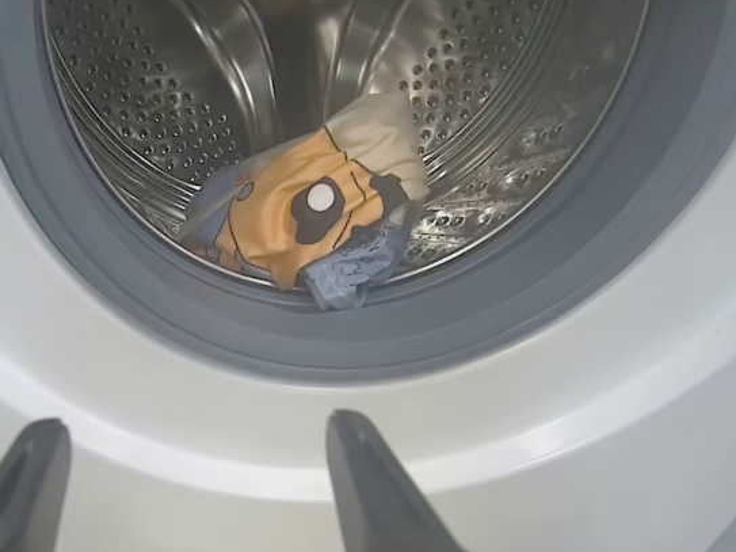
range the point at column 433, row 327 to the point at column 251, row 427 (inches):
4.4
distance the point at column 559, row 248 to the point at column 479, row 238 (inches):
2.0
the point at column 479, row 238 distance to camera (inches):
15.2
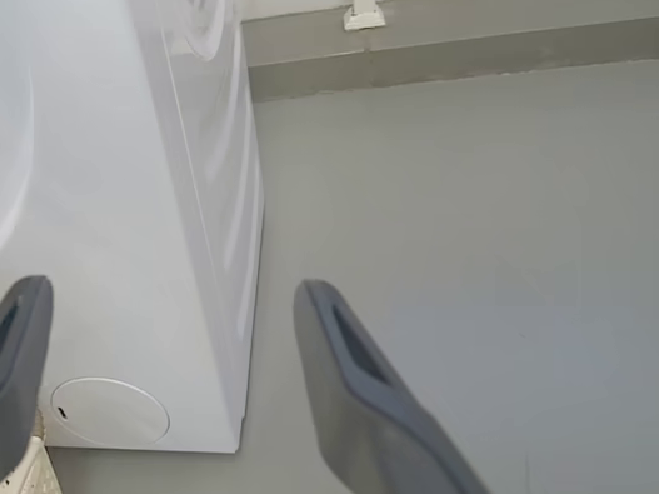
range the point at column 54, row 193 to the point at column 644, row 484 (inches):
18.3
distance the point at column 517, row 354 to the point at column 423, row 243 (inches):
6.7
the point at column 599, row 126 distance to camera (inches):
35.4
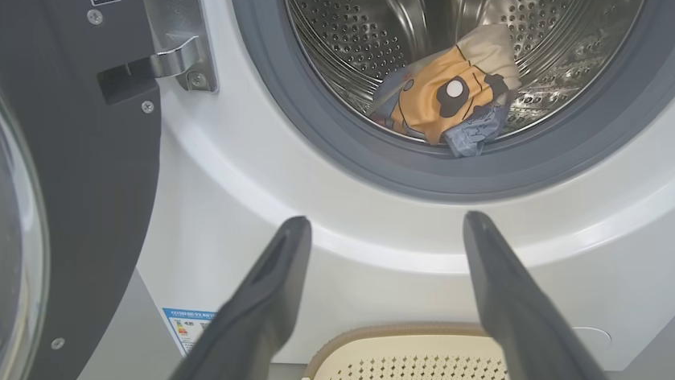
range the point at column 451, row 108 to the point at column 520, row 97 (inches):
2.6
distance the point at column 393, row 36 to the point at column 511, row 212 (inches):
12.0
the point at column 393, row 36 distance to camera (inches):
20.2
